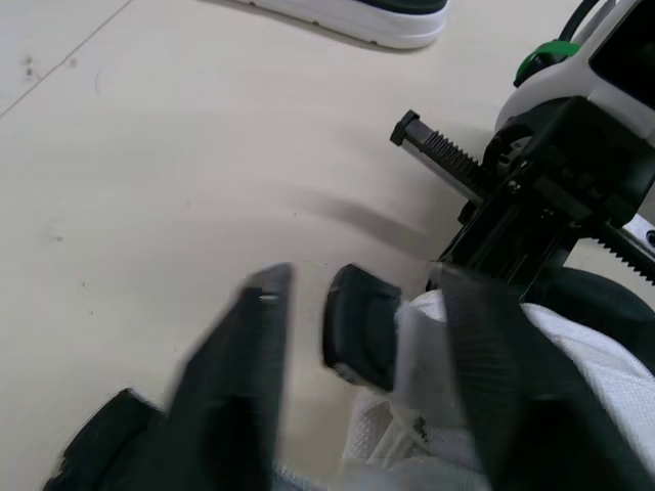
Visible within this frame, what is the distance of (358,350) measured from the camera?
7.9 cm

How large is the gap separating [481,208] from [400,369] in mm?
69

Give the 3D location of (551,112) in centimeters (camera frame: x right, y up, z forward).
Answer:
(7.3, 4.3, 13.0)

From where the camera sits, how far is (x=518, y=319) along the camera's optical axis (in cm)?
7.3

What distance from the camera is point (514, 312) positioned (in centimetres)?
7.5

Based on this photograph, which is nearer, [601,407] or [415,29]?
[601,407]

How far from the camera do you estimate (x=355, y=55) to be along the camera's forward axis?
0.26 metres

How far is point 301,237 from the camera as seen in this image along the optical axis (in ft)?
0.55

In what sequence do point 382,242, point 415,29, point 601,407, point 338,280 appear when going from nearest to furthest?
point 601,407 → point 338,280 → point 382,242 → point 415,29

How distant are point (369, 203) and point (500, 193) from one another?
0.06m

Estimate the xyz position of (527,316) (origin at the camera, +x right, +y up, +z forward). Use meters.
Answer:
(0.037, -0.013, 0.075)

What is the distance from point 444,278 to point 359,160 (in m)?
0.11

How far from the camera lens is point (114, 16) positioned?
252 millimetres

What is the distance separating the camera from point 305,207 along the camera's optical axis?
0.18m

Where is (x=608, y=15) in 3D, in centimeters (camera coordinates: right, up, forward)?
(8.3, 6.8, 11.8)

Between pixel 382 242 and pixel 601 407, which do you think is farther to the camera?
pixel 382 242

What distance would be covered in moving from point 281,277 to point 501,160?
0.339 ft

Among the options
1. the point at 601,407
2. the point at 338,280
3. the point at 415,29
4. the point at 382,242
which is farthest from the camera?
the point at 415,29

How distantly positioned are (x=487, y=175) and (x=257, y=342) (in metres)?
0.12

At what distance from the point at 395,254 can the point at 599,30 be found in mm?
100

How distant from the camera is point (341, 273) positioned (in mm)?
90

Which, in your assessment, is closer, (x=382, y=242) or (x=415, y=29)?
(x=382, y=242)

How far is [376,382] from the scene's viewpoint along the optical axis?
0.08 meters
